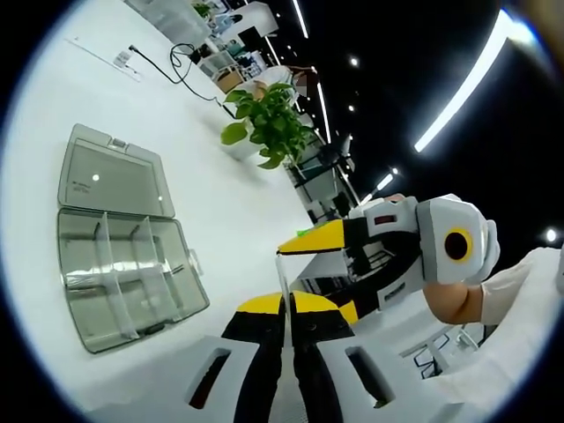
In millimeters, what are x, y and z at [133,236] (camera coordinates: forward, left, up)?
(168, 185, -31)

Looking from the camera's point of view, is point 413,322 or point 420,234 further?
point 413,322

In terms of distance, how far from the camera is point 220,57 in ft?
6.20

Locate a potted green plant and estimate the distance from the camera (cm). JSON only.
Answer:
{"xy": [264, 122], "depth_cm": 55.7}

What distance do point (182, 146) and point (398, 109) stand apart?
12.224ft

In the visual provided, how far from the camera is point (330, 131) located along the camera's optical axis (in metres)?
5.41

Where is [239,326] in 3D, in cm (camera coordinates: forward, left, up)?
(6.9, 2.1, -5.1)

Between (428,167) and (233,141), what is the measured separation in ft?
11.90

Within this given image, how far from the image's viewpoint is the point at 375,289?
0.419 feet

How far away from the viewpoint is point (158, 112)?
307 millimetres

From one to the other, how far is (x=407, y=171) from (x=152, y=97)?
14.290 feet

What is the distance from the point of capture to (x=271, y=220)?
0.72 metres

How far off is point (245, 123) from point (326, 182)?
5.56 metres

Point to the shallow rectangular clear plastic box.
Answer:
[171,283]

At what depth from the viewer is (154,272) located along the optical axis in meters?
0.18

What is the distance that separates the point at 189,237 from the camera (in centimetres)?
27.7

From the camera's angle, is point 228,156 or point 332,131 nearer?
point 228,156

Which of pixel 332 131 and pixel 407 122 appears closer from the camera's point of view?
pixel 407 122

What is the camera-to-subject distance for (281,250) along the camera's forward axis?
4.98 inches

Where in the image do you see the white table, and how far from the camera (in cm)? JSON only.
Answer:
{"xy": [238, 203], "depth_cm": 51.8}
